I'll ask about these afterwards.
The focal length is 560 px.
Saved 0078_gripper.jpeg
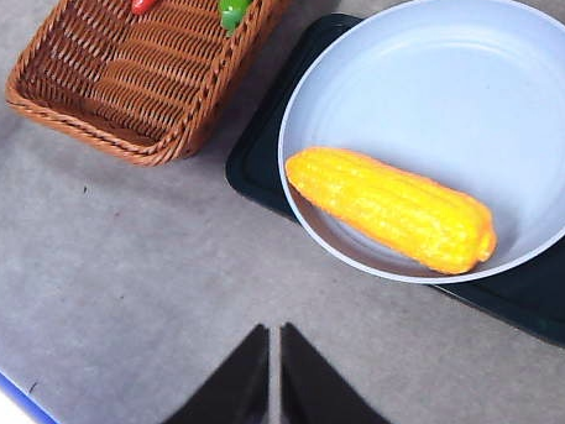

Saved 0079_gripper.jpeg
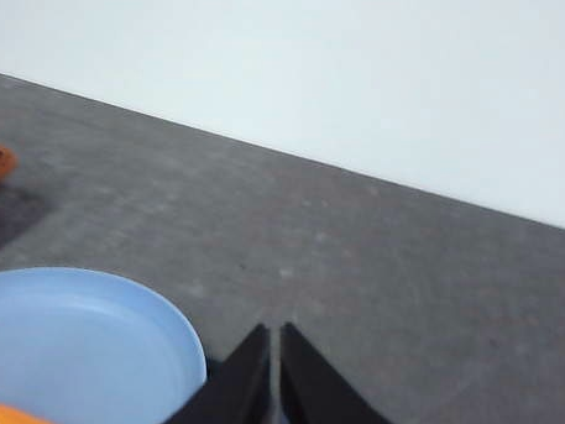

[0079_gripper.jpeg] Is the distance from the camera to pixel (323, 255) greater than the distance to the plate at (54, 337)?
yep
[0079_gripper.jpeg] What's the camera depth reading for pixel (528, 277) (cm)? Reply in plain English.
From where the picture was taken, pixel (528, 277) is about 58.5 cm away.
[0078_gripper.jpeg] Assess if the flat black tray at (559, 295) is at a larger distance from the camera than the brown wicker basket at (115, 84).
nope
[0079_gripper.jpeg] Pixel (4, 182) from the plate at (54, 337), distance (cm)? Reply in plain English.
The real-world distance between pixel (4, 182) and the plate at (54, 337) is approximately 24.6 cm.
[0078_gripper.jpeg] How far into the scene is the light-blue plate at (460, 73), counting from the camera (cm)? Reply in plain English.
Relative to the camera, the light-blue plate at (460, 73) sits at a depth of 37.6 cm.
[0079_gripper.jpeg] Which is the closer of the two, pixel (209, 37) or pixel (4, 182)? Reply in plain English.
Between pixel (209, 37) and pixel (4, 182), the lens is nearest to pixel (4, 182).
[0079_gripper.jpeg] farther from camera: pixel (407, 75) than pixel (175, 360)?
yep
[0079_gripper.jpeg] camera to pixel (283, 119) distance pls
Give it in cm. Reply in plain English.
From the look of it, pixel (283, 119) is 73.2 cm from the camera.
